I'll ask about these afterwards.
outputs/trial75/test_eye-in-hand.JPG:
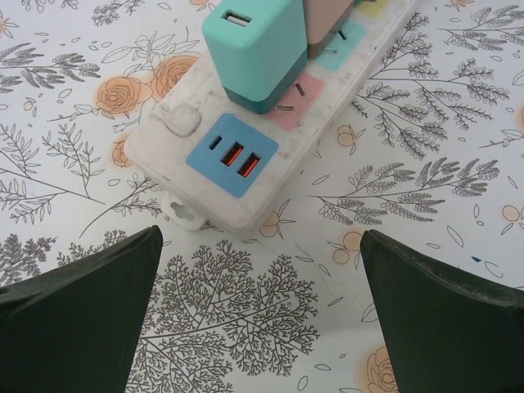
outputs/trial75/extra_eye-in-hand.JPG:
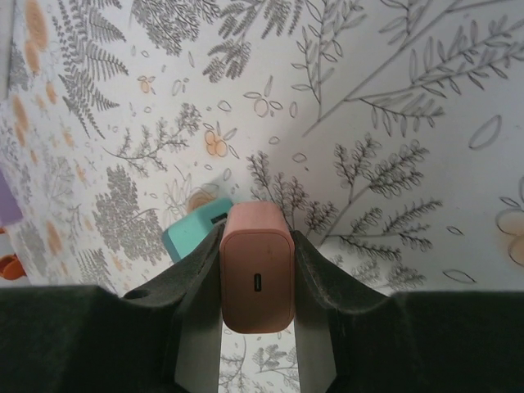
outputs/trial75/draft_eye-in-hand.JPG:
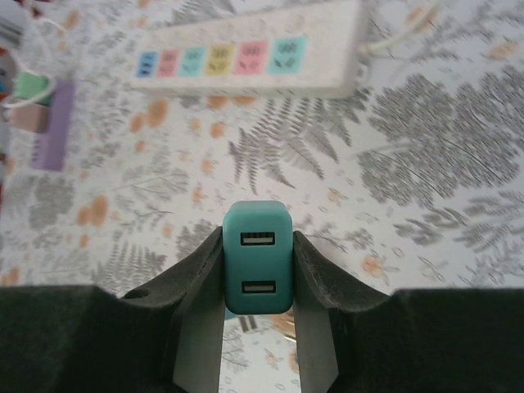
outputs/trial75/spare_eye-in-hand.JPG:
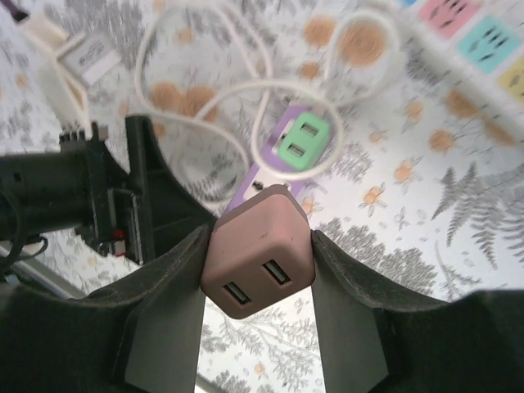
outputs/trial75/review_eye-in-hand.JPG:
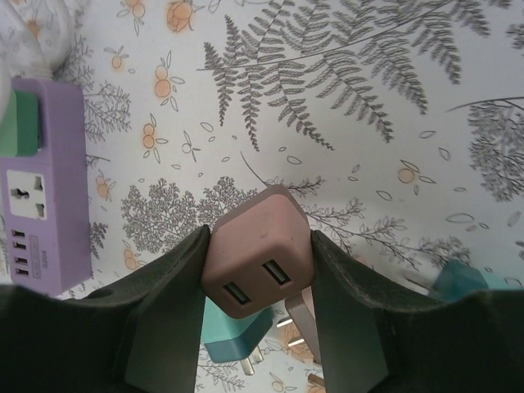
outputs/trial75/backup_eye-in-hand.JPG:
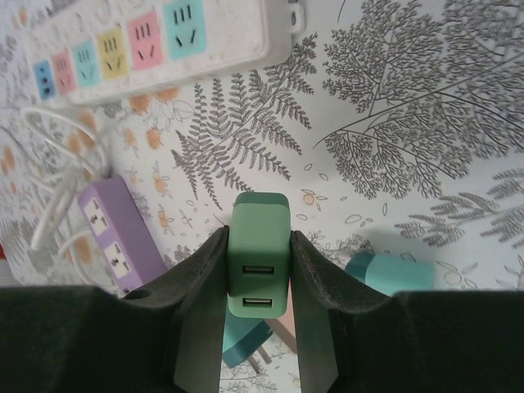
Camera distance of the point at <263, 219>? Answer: The point at <263, 219> appears at a camera distance of 139 mm.
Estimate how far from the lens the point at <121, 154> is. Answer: The point at <121, 154> has a depth from the camera of 329 mm.
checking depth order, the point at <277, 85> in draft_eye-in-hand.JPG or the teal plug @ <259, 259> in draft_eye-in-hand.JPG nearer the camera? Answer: Depth-wise, of the point at <277, 85> in draft_eye-in-hand.JPG and the teal plug @ <259, 259> in draft_eye-in-hand.JPG, the nearer is the teal plug @ <259, 259> in draft_eye-in-hand.JPG.
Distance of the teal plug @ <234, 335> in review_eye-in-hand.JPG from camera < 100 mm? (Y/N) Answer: N
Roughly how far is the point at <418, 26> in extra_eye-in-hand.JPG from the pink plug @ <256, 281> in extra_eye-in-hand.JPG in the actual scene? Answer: The pink plug @ <256, 281> in extra_eye-in-hand.JPG lies at a distance from the point at <418, 26> in extra_eye-in-hand.JPG of about 99 mm.
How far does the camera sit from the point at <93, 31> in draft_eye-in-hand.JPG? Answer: The z-distance from the camera to the point at <93, 31> in draft_eye-in-hand.JPG is 561 mm.
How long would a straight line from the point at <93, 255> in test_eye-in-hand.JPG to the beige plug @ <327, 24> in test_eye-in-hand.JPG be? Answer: Between the point at <93, 255> in test_eye-in-hand.JPG and the beige plug @ <327, 24> in test_eye-in-hand.JPG, the distance is 143 mm.
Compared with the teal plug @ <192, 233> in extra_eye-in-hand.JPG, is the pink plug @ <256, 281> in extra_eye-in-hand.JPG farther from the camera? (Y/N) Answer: N
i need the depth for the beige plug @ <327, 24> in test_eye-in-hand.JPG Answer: Measured from the camera, the beige plug @ <327, 24> in test_eye-in-hand.JPG is 154 mm away.
